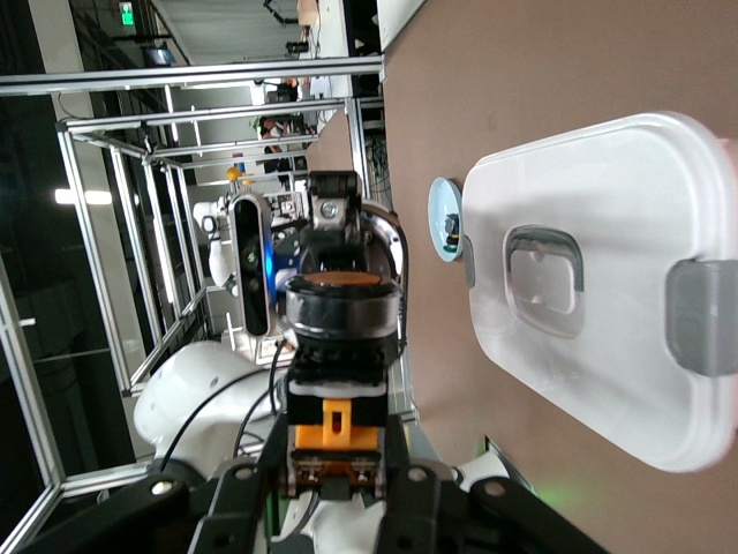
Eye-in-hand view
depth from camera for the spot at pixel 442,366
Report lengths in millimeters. 1198 mm.
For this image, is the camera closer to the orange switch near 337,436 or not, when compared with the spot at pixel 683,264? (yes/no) Yes.
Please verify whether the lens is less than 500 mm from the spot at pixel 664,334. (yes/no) Yes.
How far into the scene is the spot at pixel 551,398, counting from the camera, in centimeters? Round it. 41 cm.
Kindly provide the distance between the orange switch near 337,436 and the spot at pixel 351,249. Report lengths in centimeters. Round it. 19 cm.
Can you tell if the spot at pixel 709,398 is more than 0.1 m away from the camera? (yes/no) Yes.
